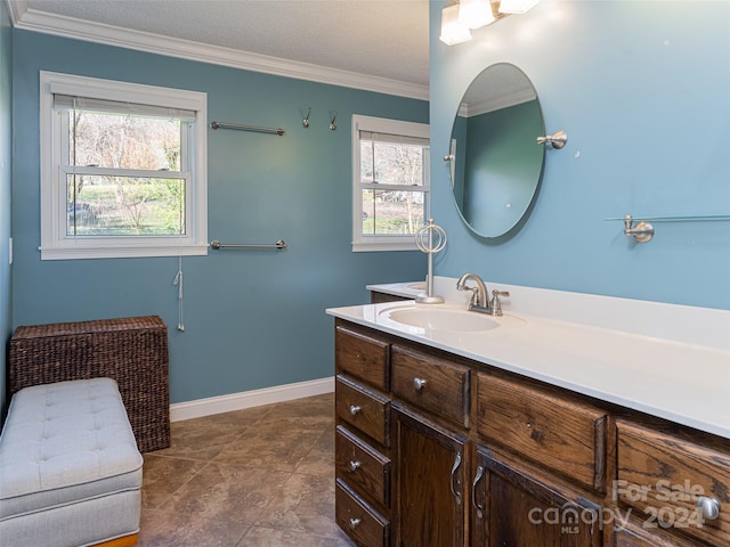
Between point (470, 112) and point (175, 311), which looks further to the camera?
point (175, 311)

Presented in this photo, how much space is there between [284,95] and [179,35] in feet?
2.55

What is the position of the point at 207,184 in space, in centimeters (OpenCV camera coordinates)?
(-106, -60, 310)

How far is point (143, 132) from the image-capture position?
117 inches

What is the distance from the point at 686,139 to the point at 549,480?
0.95m

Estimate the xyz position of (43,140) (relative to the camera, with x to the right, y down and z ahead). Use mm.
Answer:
(-1829, -757, 2625)

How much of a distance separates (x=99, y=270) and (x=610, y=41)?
286 cm

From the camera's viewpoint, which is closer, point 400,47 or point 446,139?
point 446,139

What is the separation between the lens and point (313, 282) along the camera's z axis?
355cm

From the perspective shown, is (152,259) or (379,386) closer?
(379,386)

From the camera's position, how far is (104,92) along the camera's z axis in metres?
2.78

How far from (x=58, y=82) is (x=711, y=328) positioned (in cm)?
327

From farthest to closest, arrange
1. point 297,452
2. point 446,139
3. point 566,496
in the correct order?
point 297,452 → point 446,139 → point 566,496

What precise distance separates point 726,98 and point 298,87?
282 cm

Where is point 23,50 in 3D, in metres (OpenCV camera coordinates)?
(-1.91, -1.24, 2.57)

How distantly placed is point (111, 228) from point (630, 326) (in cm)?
288

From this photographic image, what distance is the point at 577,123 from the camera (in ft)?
4.99

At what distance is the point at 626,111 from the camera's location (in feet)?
4.49

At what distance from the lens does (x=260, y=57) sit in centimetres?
318

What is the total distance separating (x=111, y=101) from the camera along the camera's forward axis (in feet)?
9.23

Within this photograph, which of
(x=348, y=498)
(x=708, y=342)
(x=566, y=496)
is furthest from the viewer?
(x=348, y=498)

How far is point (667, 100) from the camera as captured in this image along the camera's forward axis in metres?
1.26

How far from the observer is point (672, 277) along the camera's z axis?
1.25m
